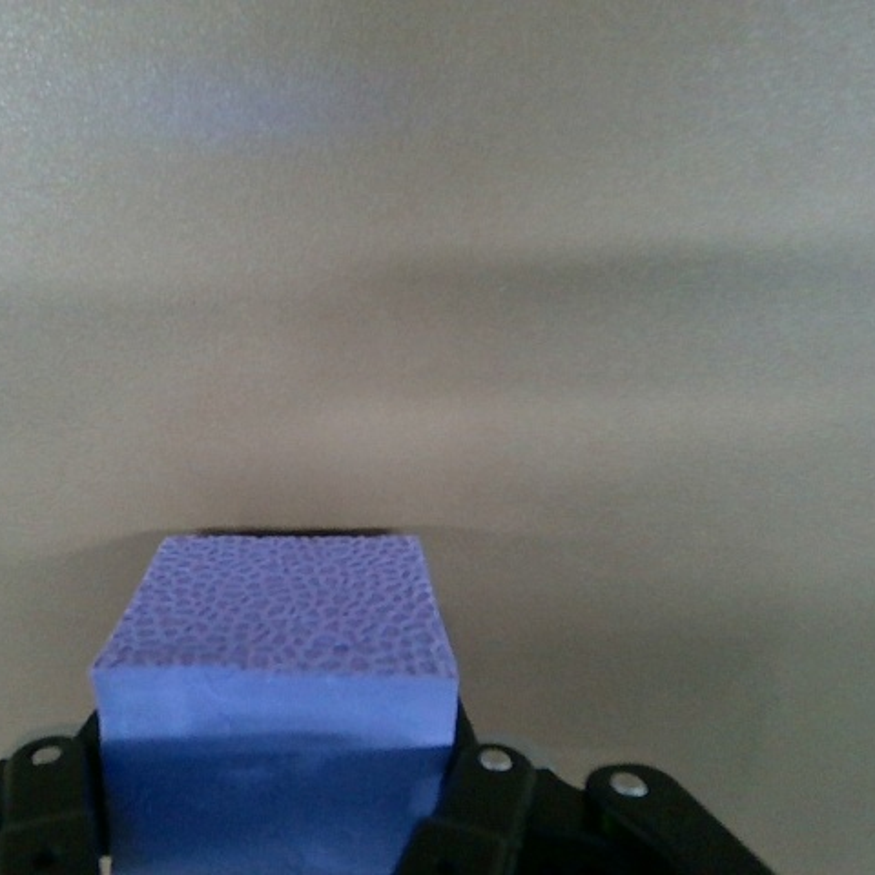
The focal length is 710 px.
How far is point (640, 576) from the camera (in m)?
0.175
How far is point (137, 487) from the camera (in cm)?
16.5
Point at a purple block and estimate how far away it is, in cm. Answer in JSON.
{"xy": [277, 673], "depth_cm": 11.4}
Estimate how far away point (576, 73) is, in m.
0.138
